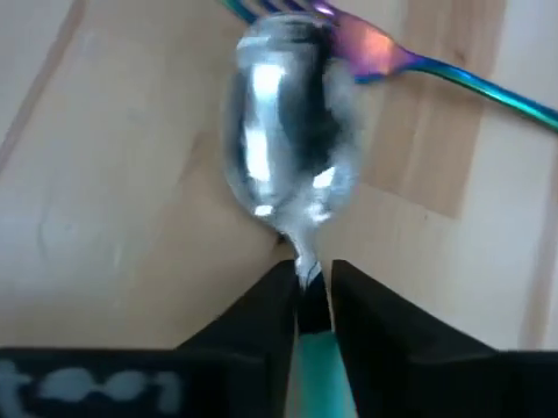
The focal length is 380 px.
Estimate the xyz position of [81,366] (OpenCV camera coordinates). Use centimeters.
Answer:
(-1.8, 1.5, 3.4)

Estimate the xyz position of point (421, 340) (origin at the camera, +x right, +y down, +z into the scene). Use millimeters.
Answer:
(24, 22, 62)

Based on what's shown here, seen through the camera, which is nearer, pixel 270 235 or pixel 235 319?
pixel 235 319

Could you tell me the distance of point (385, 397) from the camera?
0.223 feet

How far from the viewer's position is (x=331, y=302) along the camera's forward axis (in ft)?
0.325

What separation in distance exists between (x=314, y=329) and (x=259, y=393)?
0.154 ft

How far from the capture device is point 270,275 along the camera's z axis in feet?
0.308

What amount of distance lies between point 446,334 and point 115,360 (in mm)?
53

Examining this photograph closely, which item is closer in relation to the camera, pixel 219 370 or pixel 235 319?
pixel 219 370

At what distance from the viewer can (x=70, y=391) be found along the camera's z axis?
3.5 cm

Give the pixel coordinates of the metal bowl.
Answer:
(287, 129)

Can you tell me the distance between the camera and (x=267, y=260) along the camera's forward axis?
0.095 m

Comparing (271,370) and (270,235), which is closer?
(271,370)

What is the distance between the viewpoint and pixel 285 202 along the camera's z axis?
91 millimetres

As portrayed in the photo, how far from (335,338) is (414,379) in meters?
0.042

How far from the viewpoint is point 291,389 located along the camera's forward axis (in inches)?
3.54

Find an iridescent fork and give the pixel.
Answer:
[508,93]

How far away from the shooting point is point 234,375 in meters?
0.036
